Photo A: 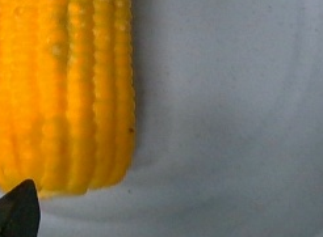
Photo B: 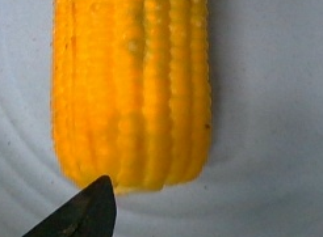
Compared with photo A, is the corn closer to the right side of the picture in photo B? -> Yes.
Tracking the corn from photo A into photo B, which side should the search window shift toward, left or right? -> Right.
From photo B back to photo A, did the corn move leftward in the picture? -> Yes.
